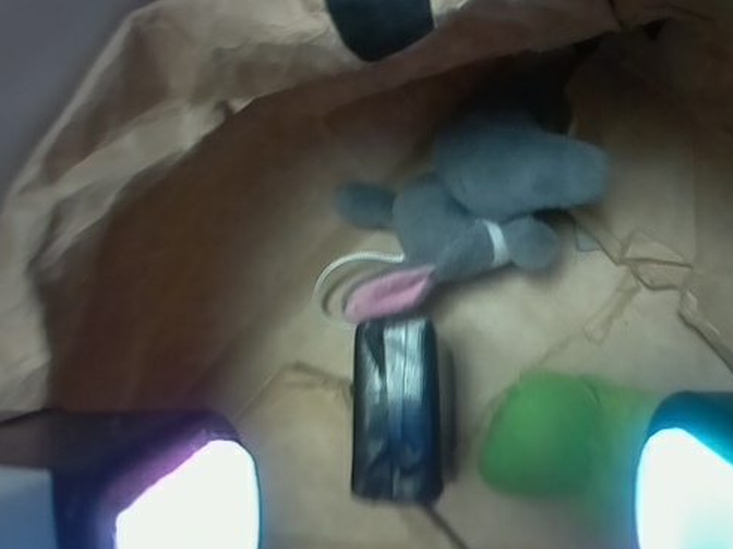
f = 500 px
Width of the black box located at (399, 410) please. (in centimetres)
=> That'd be about 2.3 cm.
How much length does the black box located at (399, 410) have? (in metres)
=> I make the black box located at (399, 410) about 0.047 m.
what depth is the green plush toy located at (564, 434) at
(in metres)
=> 0.131 m.
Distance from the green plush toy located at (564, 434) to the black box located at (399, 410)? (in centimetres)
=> Approximately 4.5 cm.
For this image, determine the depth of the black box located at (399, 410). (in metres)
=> It's about 0.127 m away.
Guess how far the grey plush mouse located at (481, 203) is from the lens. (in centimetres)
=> About 13.7 cm from the camera.
